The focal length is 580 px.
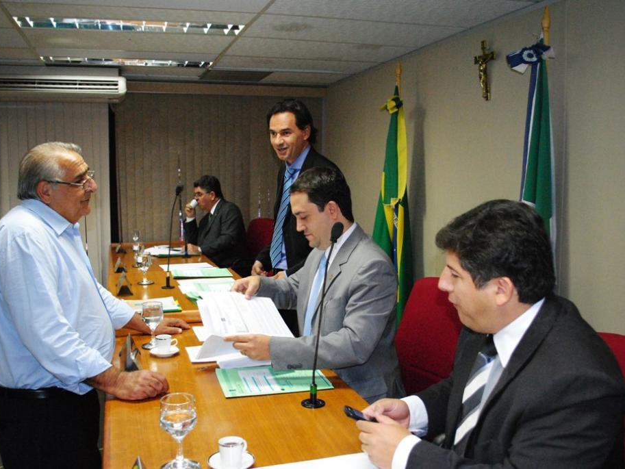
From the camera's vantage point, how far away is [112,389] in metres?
1.75

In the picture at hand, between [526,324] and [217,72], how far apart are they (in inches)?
174

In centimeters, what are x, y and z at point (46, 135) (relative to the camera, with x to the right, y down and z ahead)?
(-253, -95, 548)

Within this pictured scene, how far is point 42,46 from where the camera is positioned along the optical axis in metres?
4.00

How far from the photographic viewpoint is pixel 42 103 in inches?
214

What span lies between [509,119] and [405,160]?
96 centimetres

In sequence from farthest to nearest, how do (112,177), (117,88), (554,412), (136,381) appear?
(112,177) → (117,88) → (136,381) → (554,412)

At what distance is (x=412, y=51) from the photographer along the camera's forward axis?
4225 mm

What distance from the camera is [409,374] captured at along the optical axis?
2287 millimetres

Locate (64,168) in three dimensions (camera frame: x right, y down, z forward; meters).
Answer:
(-0.89, -0.24, 2.06)

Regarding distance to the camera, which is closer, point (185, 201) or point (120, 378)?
point (120, 378)

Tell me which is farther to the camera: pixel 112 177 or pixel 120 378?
pixel 112 177

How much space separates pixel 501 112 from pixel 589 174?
2.47 feet

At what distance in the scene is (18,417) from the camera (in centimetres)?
195

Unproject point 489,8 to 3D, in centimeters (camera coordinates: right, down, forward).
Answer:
(94, -120, 307)

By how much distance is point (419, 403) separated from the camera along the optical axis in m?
1.60

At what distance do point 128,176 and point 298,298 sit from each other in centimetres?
397

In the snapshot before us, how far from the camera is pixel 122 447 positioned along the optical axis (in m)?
1.44

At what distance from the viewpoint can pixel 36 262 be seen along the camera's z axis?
1828 mm

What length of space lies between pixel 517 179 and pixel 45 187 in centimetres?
244

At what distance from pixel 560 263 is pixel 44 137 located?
4685mm

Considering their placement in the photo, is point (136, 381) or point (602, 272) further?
point (602, 272)

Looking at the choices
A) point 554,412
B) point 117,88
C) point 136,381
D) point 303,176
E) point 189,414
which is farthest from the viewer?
point 117,88
